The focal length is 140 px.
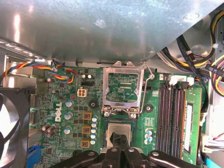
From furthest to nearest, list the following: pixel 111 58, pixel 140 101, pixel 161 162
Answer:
pixel 140 101 → pixel 111 58 → pixel 161 162

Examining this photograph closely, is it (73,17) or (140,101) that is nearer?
(73,17)

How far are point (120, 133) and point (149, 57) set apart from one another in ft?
0.340

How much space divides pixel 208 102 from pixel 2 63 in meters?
0.247

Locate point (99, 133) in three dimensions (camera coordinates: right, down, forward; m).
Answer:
(-0.018, 0.065, 0.189)

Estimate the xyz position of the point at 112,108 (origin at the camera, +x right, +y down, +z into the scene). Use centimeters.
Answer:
(0.0, 3.0, 18.5)

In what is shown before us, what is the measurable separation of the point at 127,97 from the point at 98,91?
40 millimetres

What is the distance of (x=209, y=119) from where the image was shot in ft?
0.650

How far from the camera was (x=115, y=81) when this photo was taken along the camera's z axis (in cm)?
19.1

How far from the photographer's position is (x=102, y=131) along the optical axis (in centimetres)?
18.8

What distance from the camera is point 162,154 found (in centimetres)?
10.4

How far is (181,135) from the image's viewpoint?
183 millimetres

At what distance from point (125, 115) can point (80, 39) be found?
0.399 ft

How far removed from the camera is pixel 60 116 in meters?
0.190

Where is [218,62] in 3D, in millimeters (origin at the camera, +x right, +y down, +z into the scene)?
(120, -27, 154)

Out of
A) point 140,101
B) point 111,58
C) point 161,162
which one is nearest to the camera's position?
point 161,162

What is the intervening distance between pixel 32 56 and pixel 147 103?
16.4 centimetres

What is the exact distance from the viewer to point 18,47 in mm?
139

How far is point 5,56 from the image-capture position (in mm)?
148

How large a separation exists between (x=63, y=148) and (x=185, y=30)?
0.642ft

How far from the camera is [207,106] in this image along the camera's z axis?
0.577 ft

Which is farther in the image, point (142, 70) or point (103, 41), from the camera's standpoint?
point (142, 70)

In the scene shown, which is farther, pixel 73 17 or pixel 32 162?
pixel 32 162
